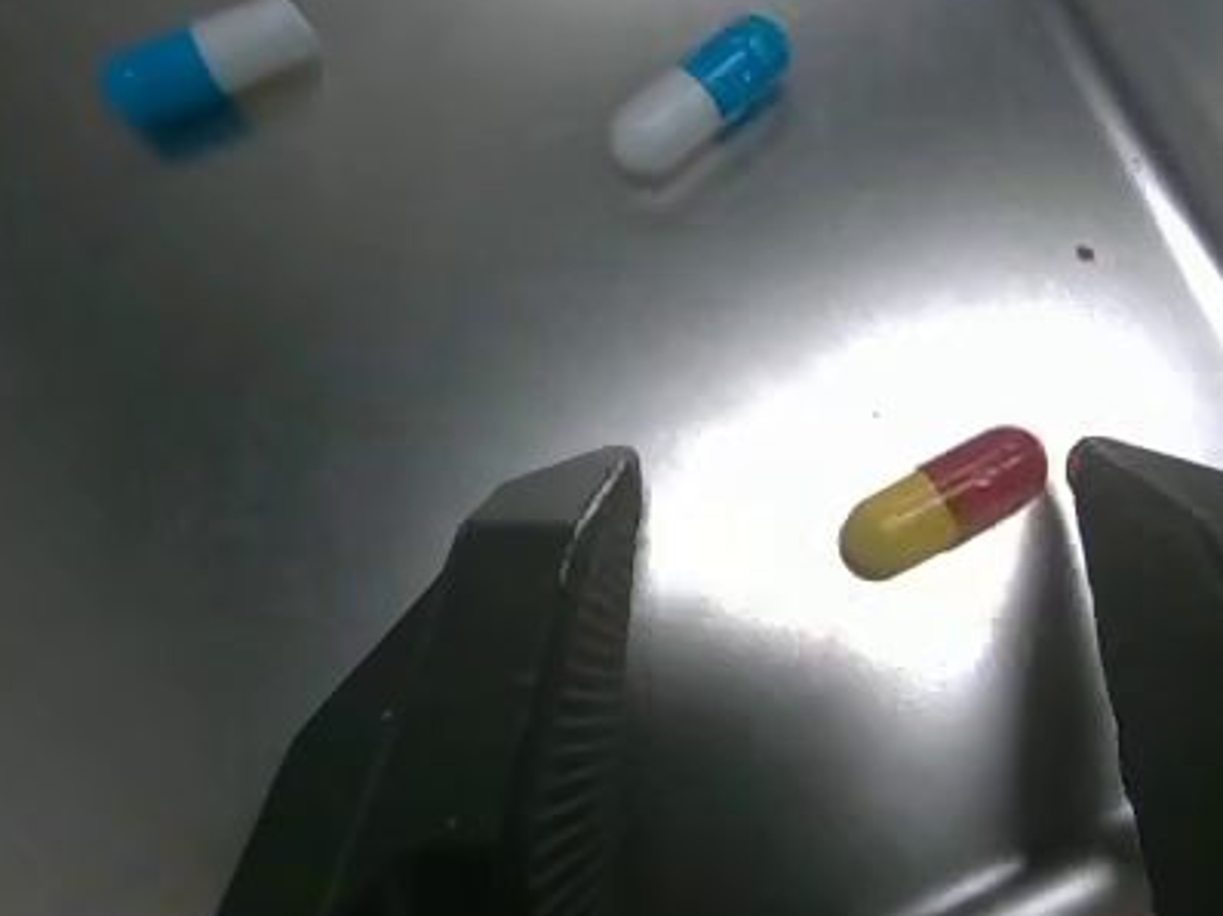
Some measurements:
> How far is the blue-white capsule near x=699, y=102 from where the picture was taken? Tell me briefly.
The distance between the lens and the blue-white capsule near x=699, y=102 is 0.113 m.
